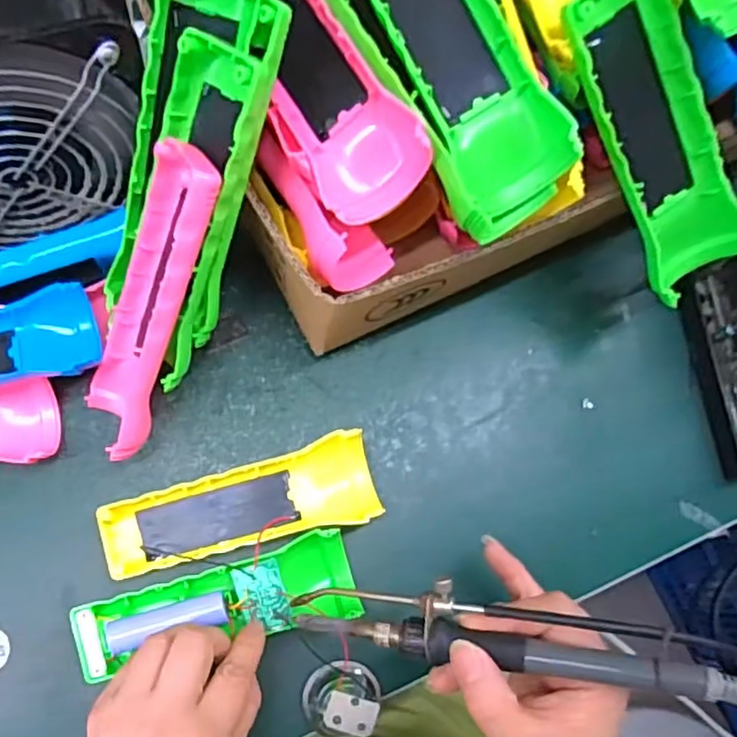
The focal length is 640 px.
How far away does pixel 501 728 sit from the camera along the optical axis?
0.251m

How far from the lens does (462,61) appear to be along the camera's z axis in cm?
33.8

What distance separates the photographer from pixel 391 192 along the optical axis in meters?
0.328

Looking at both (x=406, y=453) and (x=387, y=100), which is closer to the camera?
(x=387, y=100)

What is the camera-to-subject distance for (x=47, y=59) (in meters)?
0.273

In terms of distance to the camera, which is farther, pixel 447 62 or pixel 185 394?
pixel 185 394

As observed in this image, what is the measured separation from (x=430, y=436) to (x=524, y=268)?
124 mm

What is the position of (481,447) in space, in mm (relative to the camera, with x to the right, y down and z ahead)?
(65, 50, 396)

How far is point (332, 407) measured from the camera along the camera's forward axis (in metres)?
0.389

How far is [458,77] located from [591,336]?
17.9cm

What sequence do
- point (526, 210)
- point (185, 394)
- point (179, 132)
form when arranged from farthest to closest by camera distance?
1. point (185, 394)
2. point (526, 210)
3. point (179, 132)

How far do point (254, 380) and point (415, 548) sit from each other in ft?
0.461

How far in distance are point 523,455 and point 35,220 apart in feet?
1.022

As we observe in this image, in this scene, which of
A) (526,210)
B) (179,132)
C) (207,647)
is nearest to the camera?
(207,647)

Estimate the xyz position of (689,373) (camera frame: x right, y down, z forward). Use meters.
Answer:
(0.190, 0.009, 0.430)

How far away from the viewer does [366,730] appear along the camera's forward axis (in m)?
0.311

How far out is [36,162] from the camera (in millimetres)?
311

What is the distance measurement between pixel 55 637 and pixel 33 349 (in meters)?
0.163

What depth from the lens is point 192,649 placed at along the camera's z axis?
0.258m

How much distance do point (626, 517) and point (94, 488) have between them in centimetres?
31.4

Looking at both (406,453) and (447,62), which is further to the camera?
(406,453)

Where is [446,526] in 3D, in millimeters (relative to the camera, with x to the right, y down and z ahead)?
(46, 97, 388)

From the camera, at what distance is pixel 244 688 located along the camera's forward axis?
0.270 meters
